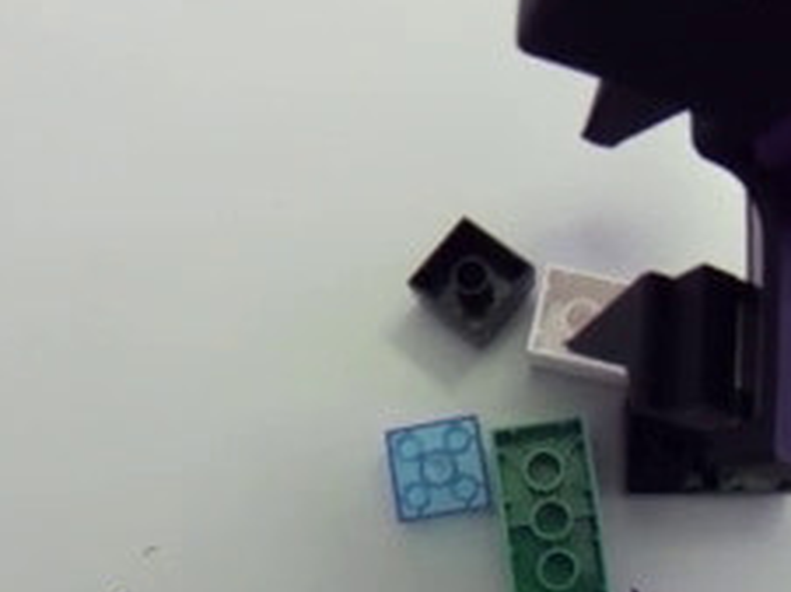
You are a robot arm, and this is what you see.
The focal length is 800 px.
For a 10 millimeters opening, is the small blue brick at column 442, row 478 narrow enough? no
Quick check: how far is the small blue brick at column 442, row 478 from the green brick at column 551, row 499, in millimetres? roughly 36 millimeters
